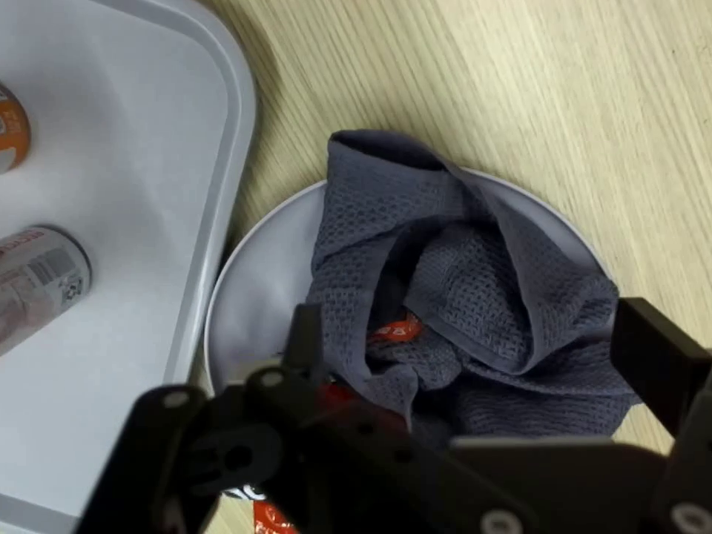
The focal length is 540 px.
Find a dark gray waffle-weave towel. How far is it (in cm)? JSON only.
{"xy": [429, 251], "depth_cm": 30.3}
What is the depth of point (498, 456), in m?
0.090
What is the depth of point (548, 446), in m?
0.093
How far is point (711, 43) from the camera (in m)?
0.283
